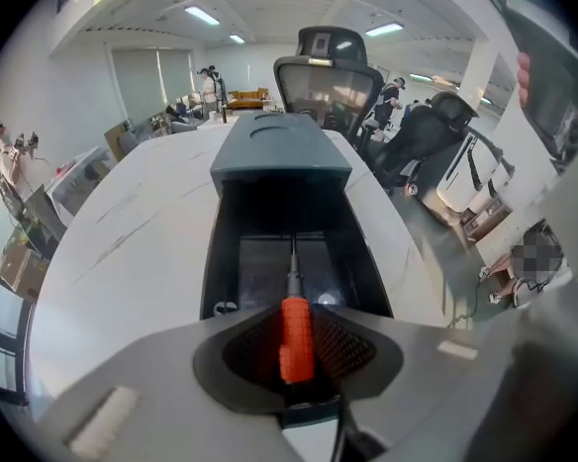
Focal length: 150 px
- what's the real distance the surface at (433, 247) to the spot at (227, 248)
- 63.3 inches
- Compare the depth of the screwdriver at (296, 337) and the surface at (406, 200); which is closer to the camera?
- the screwdriver at (296, 337)
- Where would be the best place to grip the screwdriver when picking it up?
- By its handle
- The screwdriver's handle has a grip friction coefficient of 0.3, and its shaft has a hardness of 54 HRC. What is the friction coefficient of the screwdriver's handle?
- The friction coefficient of the screwdriver's handle is 0.3.
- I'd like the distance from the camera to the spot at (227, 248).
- 5.5 inches
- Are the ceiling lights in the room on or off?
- The ceiling lights are on.
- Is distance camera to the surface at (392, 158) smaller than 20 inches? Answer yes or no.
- no
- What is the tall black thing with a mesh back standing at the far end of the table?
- It is an office chair with a headrest.
